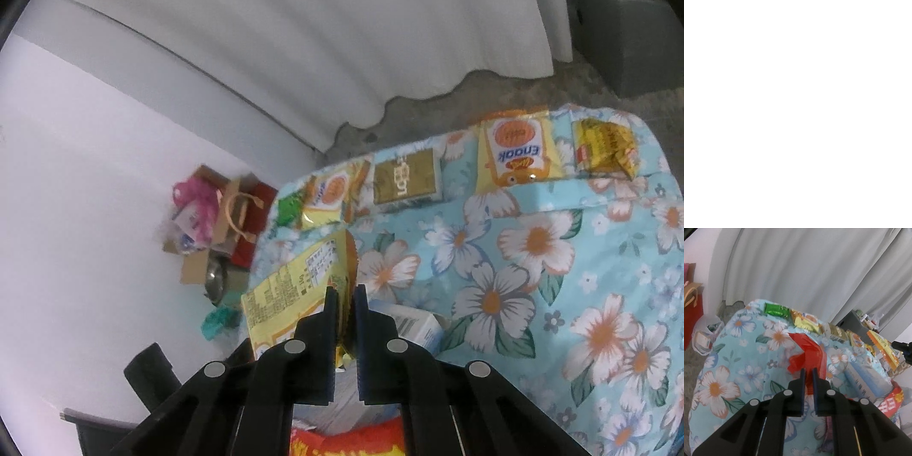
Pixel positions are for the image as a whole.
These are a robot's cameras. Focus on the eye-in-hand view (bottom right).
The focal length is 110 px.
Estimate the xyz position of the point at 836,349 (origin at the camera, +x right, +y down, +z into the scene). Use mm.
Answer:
(102, 19, 280)

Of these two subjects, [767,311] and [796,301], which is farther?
[796,301]

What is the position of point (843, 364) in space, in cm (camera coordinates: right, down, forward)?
(11.1, 5.6, 24.9)

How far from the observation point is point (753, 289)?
0.893 m

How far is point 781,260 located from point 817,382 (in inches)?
38.44

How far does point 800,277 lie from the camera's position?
34.19 inches

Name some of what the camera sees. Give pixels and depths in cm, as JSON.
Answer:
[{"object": "green wrapper", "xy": [776, 310], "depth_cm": 28.2}, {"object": "light-blue flowered cloth", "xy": [737, 351], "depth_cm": 16.1}, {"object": "glossy plastic wrapper", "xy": [810, 354], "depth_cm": 14.2}]

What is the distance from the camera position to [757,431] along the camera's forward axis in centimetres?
4.9

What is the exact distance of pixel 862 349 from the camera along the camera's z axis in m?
0.332

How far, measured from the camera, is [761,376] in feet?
0.490

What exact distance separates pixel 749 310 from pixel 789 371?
183mm

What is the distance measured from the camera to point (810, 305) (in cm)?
111.8

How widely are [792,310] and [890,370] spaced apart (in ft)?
6.352

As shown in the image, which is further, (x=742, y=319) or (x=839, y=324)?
(x=839, y=324)

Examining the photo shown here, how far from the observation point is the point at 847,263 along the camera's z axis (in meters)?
0.712

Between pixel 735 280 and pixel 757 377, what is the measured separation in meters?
1.009

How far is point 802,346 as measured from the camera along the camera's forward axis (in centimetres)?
15.5
